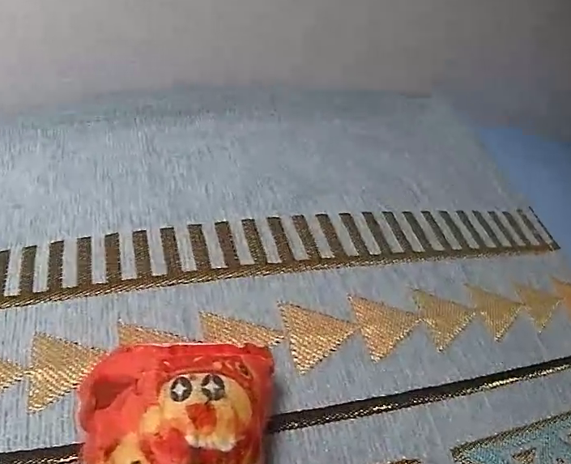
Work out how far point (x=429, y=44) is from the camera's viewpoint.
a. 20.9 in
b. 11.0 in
b
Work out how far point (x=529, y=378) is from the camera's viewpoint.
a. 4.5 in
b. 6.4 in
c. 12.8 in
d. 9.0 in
b
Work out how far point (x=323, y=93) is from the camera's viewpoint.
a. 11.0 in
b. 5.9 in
a
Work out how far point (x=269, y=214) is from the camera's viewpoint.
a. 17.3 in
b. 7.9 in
b
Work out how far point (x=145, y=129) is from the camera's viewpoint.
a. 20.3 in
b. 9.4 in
b
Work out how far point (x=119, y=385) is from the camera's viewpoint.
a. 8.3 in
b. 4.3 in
b
